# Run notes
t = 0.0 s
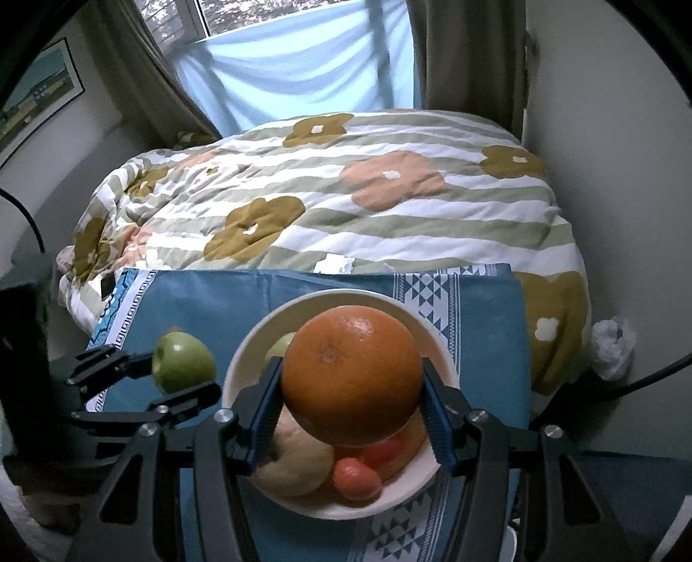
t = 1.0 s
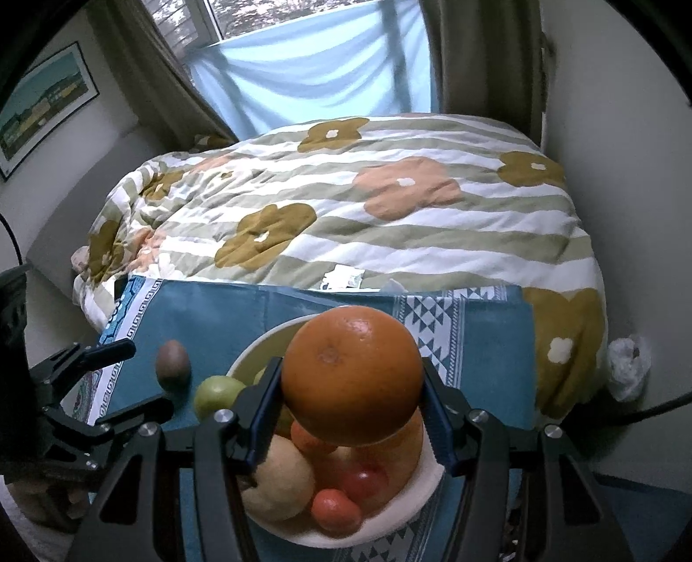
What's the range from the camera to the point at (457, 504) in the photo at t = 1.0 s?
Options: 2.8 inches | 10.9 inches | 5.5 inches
5.5 inches
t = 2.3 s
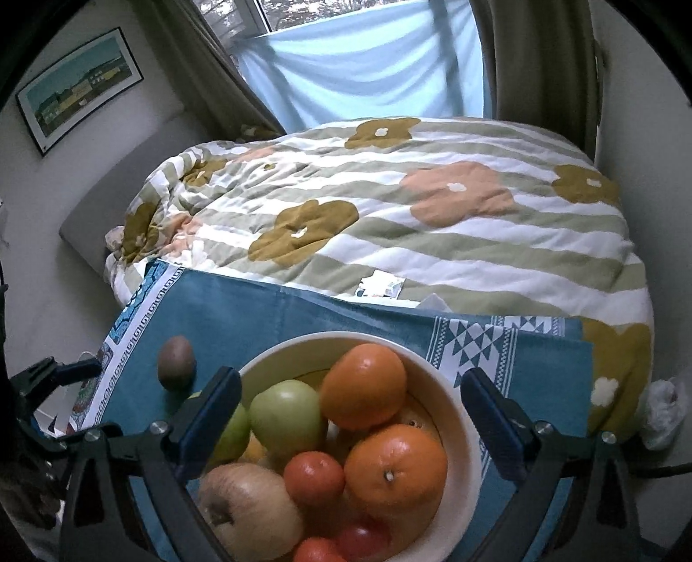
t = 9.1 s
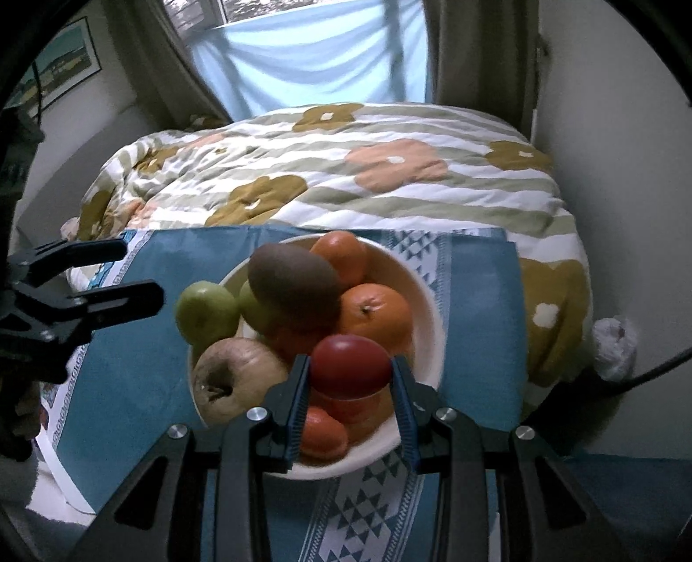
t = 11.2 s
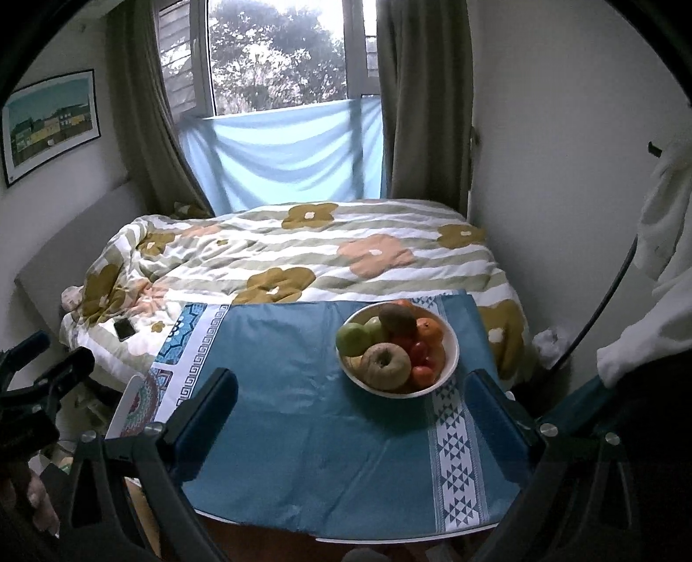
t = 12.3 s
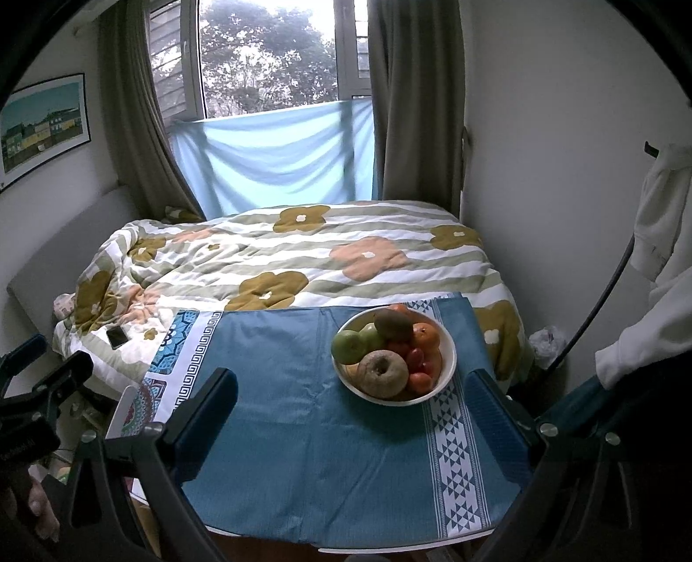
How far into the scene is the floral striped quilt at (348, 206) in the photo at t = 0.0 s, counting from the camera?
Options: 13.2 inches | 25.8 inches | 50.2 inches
25.8 inches
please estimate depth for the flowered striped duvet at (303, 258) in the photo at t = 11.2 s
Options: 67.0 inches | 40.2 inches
40.2 inches
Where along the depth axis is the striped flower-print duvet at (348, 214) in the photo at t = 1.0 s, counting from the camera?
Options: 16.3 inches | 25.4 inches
25.4 inches
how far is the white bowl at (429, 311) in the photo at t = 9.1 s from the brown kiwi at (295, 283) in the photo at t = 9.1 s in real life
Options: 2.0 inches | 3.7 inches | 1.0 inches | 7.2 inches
3.7 inches
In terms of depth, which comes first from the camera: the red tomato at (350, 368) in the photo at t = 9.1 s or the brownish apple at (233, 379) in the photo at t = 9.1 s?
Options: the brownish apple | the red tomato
the red tomato
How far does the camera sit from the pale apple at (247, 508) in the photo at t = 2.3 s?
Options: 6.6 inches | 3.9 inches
3.9 inches
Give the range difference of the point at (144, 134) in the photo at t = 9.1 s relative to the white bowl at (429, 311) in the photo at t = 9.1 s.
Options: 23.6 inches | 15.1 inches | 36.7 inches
36.7 inches
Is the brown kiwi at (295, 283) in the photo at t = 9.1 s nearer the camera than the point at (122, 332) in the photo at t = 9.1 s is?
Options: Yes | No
Yes
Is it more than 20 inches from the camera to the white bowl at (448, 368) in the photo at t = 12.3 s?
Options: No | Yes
No
